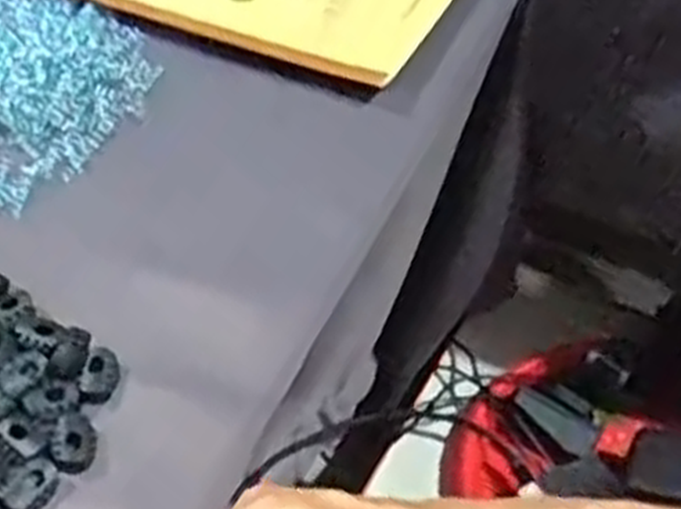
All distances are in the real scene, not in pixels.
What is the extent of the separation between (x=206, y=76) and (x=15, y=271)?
0.153 m

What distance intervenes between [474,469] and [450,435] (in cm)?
3.2

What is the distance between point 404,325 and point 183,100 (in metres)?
0.395

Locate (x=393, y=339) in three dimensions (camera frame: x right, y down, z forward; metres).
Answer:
(0.044, 0.072, 0.886)

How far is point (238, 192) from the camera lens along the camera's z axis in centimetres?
50.4

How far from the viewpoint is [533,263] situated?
3.063ft

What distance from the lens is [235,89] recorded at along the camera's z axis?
539mm

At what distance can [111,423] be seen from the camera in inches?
15.99

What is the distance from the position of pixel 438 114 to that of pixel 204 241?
15.2 cm

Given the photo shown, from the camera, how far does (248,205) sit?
503 mm

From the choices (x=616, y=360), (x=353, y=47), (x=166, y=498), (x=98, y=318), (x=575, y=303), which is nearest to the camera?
(x=166, y=498)

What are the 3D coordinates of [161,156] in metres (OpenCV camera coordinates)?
(-0.088, -0.048, 0.508)

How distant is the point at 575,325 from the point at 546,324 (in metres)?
0.026

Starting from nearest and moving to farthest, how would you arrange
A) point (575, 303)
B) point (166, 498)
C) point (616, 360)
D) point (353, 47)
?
point (166, 498), point (353, 47), point (616, 360), point (575, 303)

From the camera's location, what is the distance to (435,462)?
32.41 inches

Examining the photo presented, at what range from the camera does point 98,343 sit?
0.426 m

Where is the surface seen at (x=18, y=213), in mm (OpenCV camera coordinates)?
(-150, -19, 479)

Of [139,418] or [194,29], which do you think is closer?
[139,418]

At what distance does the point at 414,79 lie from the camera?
550mm

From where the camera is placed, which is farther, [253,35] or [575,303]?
[575,303]

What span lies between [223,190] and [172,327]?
0.291 ft

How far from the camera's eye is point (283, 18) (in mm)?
555

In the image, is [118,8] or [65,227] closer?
[65,227]
